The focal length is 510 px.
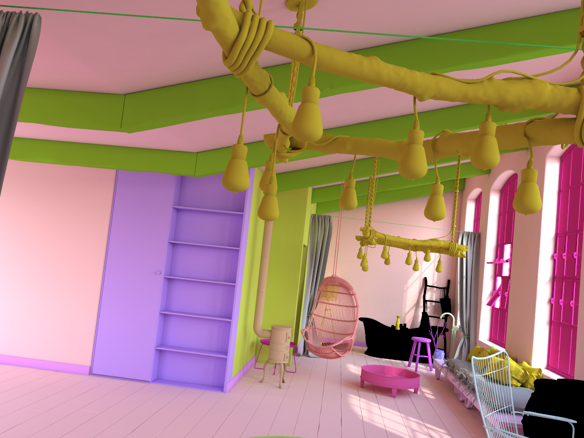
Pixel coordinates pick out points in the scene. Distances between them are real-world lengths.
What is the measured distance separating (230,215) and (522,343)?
177 inches

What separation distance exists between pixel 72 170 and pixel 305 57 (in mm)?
6156

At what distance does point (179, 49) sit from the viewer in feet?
11.1

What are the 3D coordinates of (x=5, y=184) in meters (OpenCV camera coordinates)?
(-3.99, -0.56, 7.04)

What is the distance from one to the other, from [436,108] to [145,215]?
3947mm

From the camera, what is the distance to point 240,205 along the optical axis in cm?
694

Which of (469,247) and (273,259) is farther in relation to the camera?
(469,247)

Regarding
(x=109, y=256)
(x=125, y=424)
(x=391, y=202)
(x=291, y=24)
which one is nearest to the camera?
(x=291, y=24)

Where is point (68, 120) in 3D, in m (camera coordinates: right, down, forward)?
(-1.77, -0.83, 4.01)

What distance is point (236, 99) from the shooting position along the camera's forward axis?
3.89 m

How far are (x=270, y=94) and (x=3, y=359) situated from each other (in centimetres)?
662

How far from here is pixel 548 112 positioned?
564 centimetres

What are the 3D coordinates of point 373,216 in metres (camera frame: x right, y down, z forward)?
(1.93, -0.20, 11.94)

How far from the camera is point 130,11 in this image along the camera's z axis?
2.85 m

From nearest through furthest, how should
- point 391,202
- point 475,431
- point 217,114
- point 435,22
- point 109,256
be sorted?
point 435,22
point 217,114
point 475,431
point 109,256
point 391,202

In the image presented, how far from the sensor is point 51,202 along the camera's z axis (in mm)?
6956

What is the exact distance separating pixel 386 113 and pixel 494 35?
6.37 ft

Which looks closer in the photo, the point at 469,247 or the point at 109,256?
the point at 109,256

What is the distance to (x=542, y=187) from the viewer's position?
6995mm

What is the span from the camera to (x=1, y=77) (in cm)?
217

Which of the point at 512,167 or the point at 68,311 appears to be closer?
the point at 68,311

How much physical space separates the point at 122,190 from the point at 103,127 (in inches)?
117

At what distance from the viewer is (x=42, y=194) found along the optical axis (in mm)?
6979
